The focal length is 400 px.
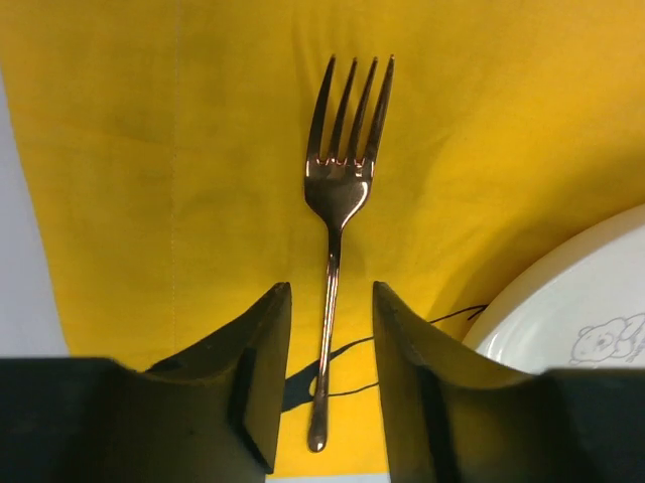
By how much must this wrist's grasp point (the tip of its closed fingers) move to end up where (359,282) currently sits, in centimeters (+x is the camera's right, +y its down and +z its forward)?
(1.2, -0.3, 1.1)

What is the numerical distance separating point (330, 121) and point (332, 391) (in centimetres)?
13.8

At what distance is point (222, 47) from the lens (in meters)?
0.108

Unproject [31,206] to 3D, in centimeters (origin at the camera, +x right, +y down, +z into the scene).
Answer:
(-9.5, -1.1, 12.5)

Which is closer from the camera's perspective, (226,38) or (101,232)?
(226,38)

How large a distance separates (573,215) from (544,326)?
60mm

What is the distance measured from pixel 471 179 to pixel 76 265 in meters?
0.145

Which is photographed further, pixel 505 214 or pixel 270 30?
pixel 505 214

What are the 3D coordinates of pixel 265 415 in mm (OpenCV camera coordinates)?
(-12, 33, 75)

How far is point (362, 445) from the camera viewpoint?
0.233 metres

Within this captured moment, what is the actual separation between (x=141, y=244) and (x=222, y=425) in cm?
10.2

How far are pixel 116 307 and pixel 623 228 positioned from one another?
0.618 feet

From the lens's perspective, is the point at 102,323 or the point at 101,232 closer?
the point at 101,232

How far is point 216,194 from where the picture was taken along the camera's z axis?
13.1cm

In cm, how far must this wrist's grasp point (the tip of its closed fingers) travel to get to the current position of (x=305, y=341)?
3.9

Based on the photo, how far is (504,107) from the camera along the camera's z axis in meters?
0.128

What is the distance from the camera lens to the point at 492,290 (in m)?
0.173

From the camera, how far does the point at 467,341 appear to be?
0.547 feet

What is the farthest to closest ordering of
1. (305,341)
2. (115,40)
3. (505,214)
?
(305,341), (505,214), (115,40)

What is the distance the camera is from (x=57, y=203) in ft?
0.413

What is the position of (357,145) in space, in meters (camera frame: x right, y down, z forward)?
(0.010, -0.031, 0.128)

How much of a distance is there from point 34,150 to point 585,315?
0.231m

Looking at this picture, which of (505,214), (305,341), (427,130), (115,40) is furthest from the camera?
(305,341)

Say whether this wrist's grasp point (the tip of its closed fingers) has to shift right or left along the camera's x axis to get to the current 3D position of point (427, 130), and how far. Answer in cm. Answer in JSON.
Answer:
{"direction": "right", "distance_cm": 3.2}

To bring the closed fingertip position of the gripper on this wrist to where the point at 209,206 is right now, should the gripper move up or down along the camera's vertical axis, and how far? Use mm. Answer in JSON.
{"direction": "up", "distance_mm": 31}

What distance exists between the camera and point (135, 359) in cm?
16.8

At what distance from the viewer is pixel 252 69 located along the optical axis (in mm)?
112
